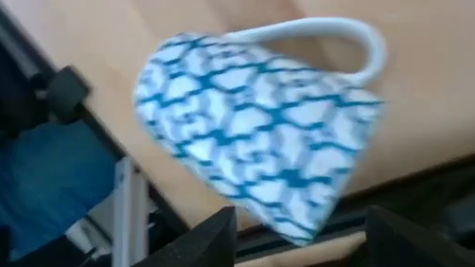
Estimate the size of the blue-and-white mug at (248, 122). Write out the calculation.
Actual span ≈ 10.4 cm
Edges: (208, 183), (319, 17)
Span in pixels = √((319 − 208)² + (183 − 17)²) = 200 px
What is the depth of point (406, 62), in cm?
16.5
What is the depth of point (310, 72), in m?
0.138
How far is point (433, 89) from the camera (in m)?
0.168
